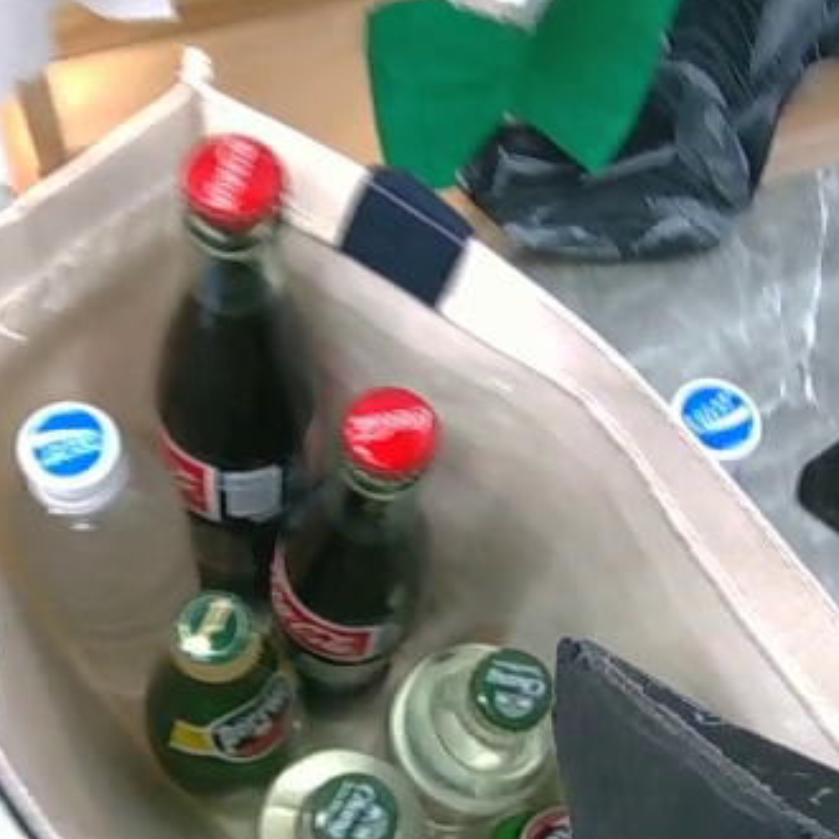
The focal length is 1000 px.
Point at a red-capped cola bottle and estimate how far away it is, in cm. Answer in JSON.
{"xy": [349, 570], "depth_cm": 33.2}
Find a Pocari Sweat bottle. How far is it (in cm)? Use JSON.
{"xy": [105, 530], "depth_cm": 33.5}
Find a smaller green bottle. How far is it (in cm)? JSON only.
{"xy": [219, 702], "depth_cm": 34.2}
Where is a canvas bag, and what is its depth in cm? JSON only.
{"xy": [580, 517], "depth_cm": 33.5}
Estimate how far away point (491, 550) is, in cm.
40.1
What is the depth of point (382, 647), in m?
0.38
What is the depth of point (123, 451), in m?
0.32
